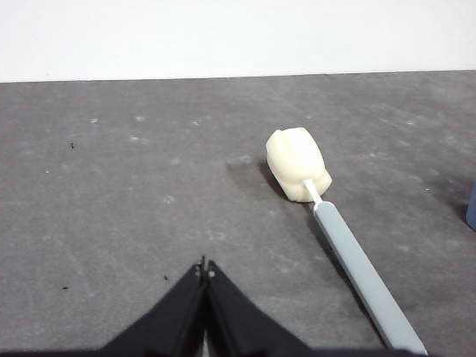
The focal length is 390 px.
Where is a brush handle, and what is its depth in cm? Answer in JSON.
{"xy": [392, 323], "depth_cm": 25.9}
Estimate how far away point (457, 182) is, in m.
0.457
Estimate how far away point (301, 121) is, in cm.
59.7
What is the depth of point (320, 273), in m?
0.315
